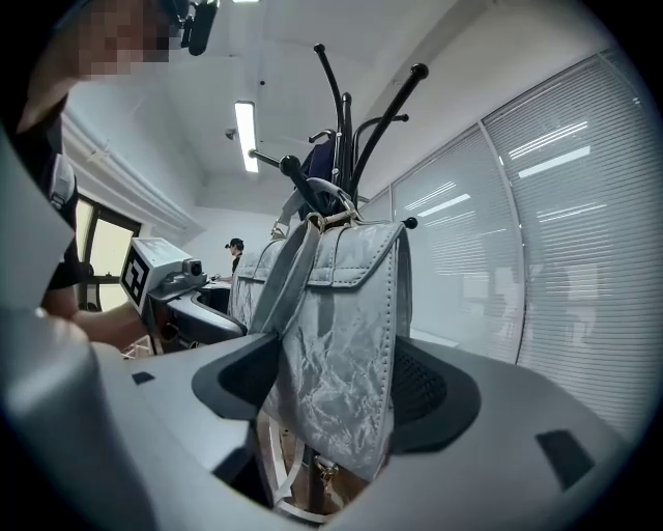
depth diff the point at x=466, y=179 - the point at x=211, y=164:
-144 centimeters.
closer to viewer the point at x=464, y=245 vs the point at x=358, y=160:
The point at x=358, y=160.
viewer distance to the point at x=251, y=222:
293 centimeters.
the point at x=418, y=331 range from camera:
112 centimeters.
